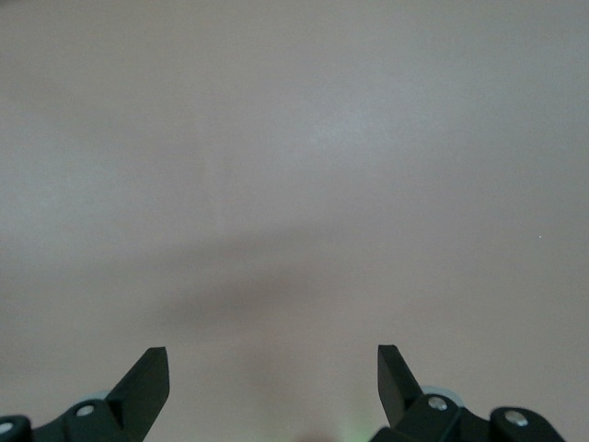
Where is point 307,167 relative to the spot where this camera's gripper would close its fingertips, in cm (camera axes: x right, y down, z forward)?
(3.0, -15.8, 46.7)

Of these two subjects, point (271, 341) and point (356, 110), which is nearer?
point (356, 110)

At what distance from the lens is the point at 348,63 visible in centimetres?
59.9

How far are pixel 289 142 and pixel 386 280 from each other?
0.307m

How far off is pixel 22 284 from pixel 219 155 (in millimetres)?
462

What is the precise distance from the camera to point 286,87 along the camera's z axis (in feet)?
1.999

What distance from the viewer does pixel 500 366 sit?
67.7cm

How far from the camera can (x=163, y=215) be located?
0.653 metres

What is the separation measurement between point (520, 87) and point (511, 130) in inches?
2.76

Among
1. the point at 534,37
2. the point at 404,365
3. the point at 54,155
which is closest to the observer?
the point at 404,365

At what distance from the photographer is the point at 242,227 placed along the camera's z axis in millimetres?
652

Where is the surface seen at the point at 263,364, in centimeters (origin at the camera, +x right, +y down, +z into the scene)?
(-6.5, 27.7, 69.4)

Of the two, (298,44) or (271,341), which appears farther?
(271,341)

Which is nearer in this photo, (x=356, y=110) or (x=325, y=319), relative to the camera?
(x=356, y=110)

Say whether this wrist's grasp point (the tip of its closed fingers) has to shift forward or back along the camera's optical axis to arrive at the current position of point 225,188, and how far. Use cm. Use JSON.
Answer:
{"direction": "forward", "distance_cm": 47.8}

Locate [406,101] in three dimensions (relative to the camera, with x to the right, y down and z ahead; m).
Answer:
(0.187, -0.206, 0.606)

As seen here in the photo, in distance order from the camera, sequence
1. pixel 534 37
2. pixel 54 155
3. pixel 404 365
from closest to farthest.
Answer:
pixel 404 365
pixel 534 37
pixel 54 155

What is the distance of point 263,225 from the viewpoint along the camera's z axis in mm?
650

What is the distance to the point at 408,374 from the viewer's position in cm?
12.5

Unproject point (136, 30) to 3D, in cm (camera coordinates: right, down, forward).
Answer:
(-27.4, -32.8, 60.3)

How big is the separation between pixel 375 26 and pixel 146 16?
1.266ft

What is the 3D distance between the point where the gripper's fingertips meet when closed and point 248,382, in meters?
0.602

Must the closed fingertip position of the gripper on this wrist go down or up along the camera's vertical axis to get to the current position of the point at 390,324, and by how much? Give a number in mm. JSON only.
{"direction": "down", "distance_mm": 133}

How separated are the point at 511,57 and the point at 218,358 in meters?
0.752

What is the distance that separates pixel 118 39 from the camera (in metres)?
0.606

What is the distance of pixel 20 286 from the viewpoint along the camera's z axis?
2.236 feet

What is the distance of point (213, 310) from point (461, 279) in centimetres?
46.8
